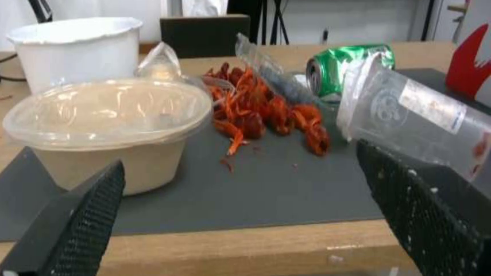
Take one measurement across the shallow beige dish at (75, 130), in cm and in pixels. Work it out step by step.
Actual span ≈ 17.7 cm
Opposite edges: (3, 124), (185, 141)
Apparent span = √((185 - 3)² + (141 - 124)²) = 183 px
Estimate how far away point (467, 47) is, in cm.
50.9
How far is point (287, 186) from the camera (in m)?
0.31
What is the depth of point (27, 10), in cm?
77.3
